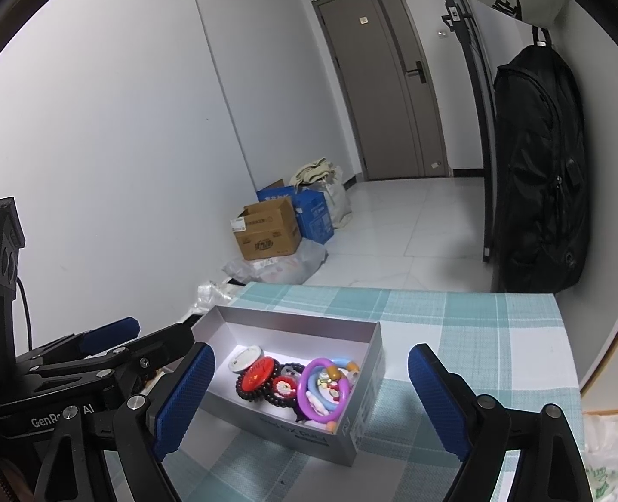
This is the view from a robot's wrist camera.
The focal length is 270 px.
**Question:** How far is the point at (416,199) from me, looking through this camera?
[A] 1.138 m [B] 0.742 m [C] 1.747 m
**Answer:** [C]

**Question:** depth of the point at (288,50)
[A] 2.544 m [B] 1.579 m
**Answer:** [B]

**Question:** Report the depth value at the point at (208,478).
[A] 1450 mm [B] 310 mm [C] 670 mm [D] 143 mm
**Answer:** [D]

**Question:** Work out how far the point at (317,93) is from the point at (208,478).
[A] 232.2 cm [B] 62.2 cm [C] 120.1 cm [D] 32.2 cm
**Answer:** [A]

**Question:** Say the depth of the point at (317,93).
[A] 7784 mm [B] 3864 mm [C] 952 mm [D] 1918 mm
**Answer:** [D]

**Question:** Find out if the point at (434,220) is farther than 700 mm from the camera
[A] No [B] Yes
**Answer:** [B]

